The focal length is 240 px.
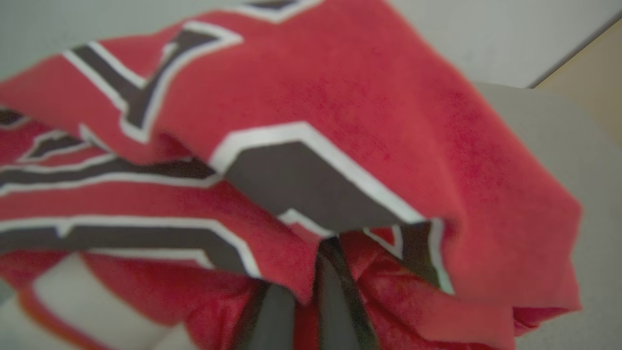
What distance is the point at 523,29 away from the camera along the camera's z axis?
47.2 cm

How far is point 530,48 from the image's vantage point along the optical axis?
517 millimetres

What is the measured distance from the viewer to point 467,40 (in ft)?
1.575

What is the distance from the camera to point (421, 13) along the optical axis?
42.1 centimetres

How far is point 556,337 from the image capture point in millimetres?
138

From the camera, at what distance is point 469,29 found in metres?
0.459

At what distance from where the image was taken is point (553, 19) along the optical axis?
0.457 metres

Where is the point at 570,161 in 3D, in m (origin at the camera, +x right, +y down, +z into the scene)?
(0.294, -0.036, 0.252)

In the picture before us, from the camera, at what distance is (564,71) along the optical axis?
0.590 meters

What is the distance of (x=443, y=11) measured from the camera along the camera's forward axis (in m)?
0.422
